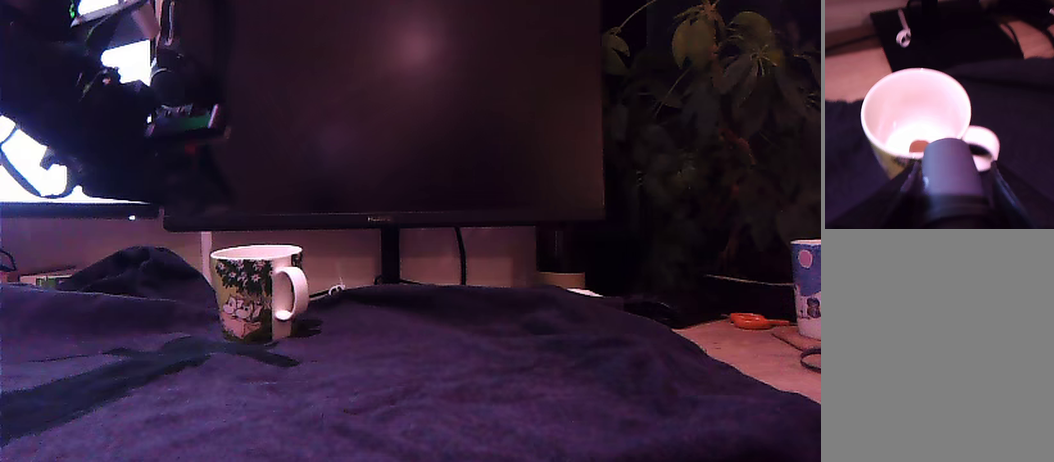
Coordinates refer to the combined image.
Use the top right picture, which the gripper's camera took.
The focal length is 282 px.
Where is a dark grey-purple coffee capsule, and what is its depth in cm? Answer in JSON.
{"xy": [951, 165], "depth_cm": 10.7}
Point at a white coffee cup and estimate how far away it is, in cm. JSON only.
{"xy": [909, 102], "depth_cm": 25.4}
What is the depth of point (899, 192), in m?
0.10
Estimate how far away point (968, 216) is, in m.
0.09
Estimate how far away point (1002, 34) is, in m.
0.42
